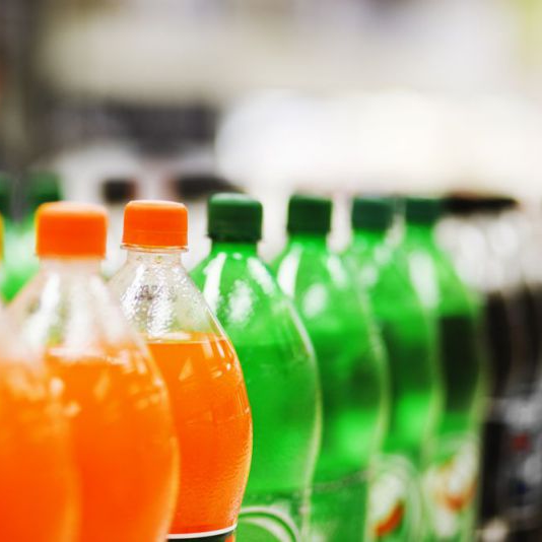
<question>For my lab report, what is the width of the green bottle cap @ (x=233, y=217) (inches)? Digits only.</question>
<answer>1</answer>
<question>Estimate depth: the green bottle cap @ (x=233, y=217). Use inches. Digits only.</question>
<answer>31</answer>
